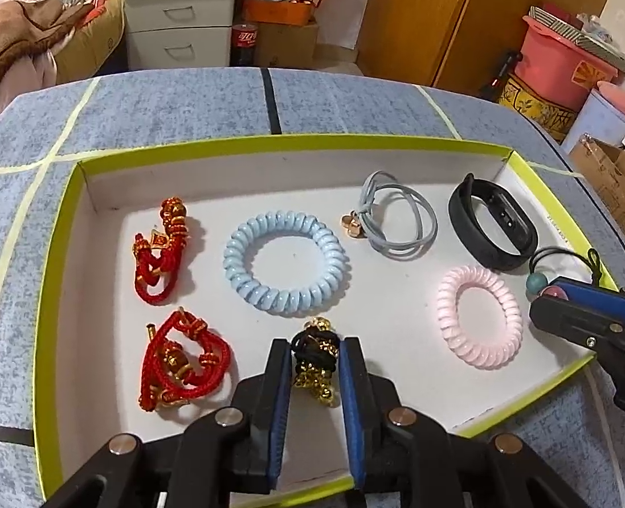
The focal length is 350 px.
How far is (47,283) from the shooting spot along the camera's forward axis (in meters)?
0.099

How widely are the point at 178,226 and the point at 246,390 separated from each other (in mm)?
89

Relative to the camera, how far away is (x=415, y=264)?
17.3cm

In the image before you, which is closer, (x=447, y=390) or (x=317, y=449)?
(x=317, y=449)

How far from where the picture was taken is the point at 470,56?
853mm

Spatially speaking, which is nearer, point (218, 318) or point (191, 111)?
point (218, 318)

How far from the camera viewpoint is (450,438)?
0.070m

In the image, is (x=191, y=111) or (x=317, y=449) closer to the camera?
(x=317, y=449)

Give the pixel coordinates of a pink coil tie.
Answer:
[480,317]

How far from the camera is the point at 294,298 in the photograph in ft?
0.465

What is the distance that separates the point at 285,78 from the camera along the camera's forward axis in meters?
0.276

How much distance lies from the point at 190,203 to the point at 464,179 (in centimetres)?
16.2

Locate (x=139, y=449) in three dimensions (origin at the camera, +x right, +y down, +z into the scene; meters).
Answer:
(-0.038, 0.042, 0.061)

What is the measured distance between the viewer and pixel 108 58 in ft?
2.848

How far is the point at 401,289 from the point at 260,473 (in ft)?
0.389

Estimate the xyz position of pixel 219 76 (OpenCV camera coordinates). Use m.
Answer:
(-0.079, -0.151, 0.264)

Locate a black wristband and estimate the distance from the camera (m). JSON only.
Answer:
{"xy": [493, 223], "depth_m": 0.207}

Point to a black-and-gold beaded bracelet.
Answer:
(316,368)

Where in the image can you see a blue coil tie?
(286, 263)

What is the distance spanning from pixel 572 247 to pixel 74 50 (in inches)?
41.74

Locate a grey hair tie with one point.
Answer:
(399, 223)

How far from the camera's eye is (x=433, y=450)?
0.063 meters
